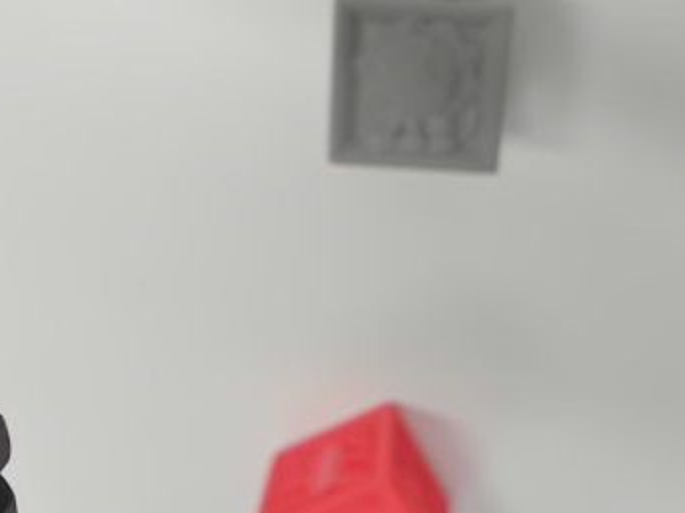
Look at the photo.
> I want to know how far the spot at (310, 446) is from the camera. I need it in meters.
0.405 meters
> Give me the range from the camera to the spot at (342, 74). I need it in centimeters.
30.7 centimeters
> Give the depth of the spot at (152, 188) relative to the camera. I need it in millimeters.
383 millimeters
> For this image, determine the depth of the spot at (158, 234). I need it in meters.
0.389 meters
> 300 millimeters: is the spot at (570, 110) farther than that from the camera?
yes
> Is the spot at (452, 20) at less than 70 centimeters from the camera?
yes
